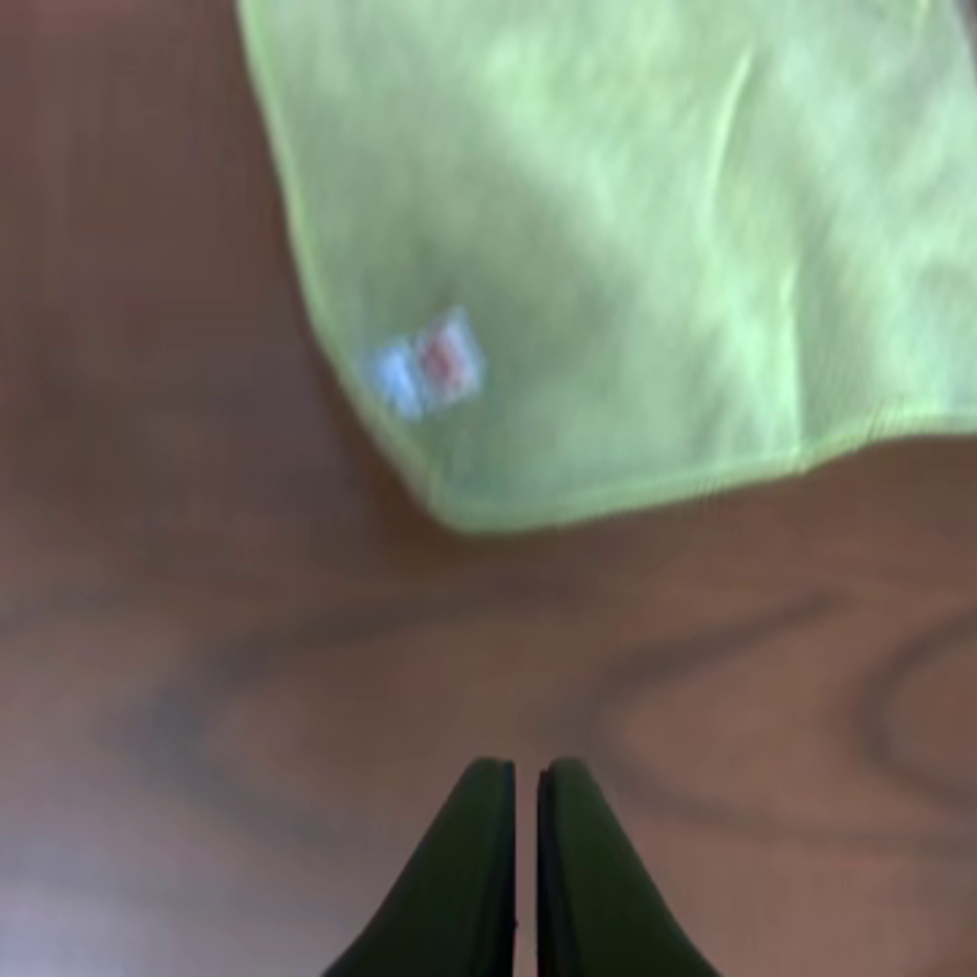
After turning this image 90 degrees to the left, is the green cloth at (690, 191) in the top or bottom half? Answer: top
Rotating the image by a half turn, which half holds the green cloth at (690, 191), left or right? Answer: left
